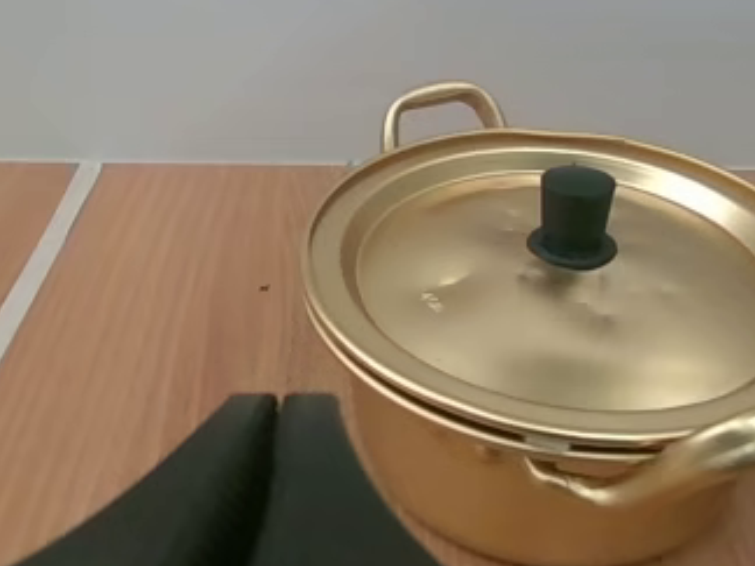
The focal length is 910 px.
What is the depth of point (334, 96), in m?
0.48
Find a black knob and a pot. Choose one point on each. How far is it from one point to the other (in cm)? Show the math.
Black knob: at (572, 217), depth ≈ 27.2 cm
Pot: at (551, 501), depth ≈ 24.3 cm
Gap in the image plane ≈ 7.7 cm
Depth gap = 27.2 − 24.3 = 2.9 cm
Straight-line distance = √(gap in the image plane² + depth gap²) = √(7.7² + 2.9²) = 8.2 cm
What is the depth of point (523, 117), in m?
0.48
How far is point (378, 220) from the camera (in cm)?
31.4
